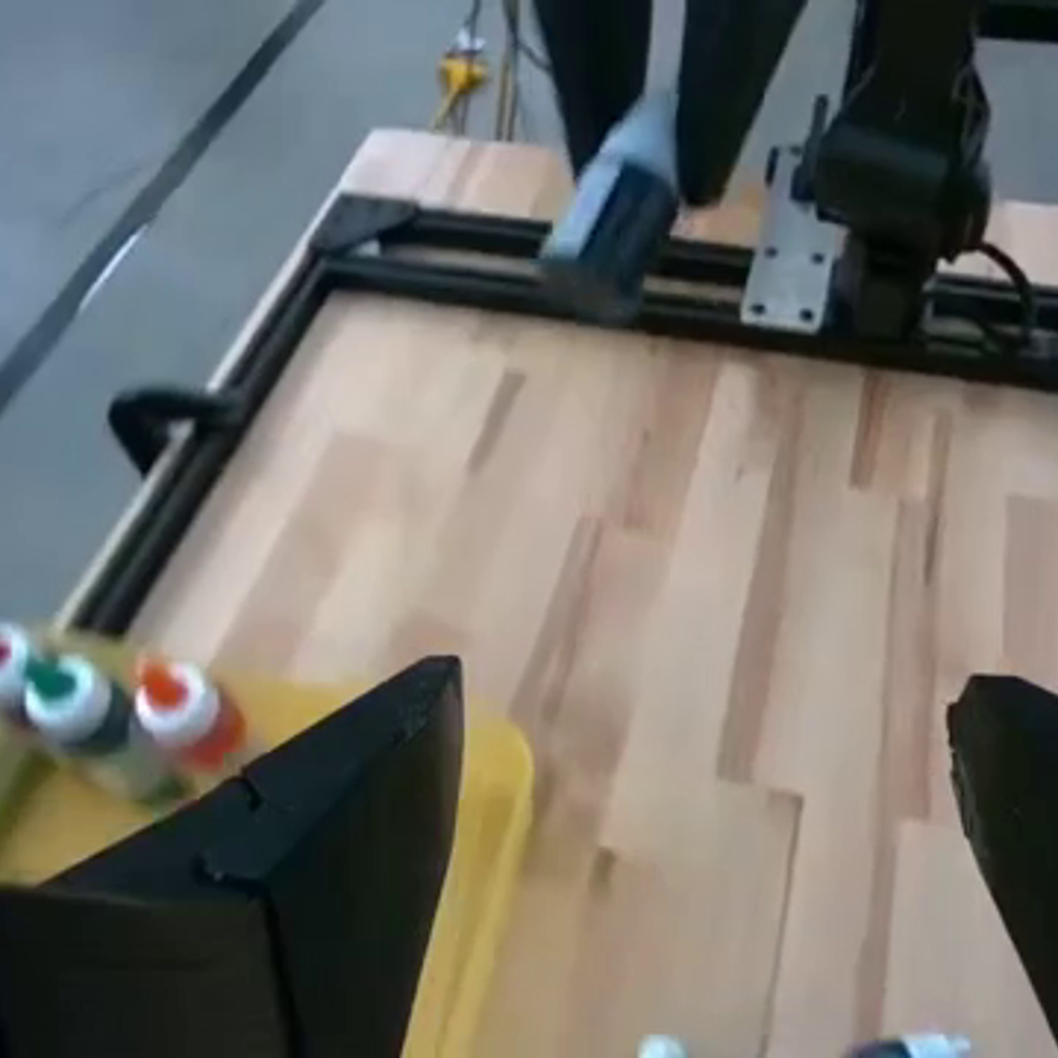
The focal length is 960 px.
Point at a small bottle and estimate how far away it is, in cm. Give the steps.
Location: (189, 715)
Opposite edges: (160, 745), (217, 689)
Apparent size = √((217 - 160)² + (745 - 689)²) = 80 px
Actual size ≈ 3.0 cm
Distance = focal length × actual size / apparent size = 960 × 3.0 / 80 = 36.0 cm
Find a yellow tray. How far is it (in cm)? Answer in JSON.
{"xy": [57, 821], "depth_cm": 44.5}
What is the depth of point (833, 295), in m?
0.595
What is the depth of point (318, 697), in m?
0.416
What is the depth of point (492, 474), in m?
0.555
